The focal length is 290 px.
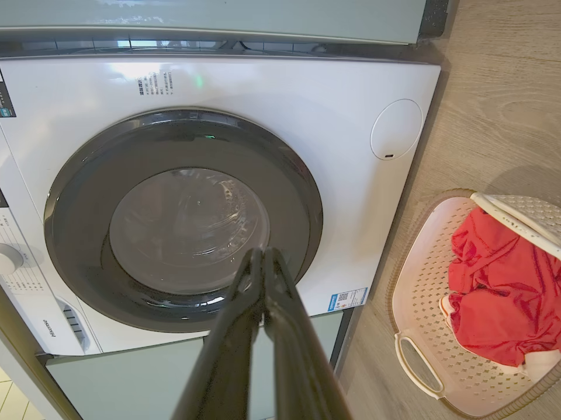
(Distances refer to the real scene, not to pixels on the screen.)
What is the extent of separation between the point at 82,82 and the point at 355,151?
1.496ft

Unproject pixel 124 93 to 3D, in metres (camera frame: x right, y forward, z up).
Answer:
(-0.224, 0.392, 0.167)

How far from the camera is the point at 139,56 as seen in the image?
0.384 meters

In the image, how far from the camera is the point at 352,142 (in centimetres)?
54.0

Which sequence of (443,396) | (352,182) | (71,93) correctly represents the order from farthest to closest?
(352,182), (443,396), (71,93)

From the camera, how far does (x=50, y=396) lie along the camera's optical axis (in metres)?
0.625

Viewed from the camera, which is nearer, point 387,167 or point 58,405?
point 387,167

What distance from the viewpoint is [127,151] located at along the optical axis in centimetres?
40.0

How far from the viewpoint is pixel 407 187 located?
674 millimetres

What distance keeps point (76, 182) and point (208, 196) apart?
20.9 cm

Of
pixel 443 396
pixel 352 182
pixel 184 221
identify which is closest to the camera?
pixel 443 396

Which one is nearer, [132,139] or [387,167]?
[132,139]

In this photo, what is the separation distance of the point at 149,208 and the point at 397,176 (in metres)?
0.496

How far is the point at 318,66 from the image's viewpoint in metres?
0.459

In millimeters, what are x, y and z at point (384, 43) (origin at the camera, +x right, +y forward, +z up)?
(173, 485, 278)

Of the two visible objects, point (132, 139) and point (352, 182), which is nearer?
point (132, 139)

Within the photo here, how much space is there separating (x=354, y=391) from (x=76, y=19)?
121.1 cm

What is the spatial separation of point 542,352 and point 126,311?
2.176 feet

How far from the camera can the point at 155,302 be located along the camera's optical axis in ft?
1.892

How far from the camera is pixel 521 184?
1.461ft

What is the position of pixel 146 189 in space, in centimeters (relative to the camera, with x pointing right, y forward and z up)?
(-23.1, 47.7, 3.4)

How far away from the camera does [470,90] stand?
1.678 ft

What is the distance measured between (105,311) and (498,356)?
0.660m
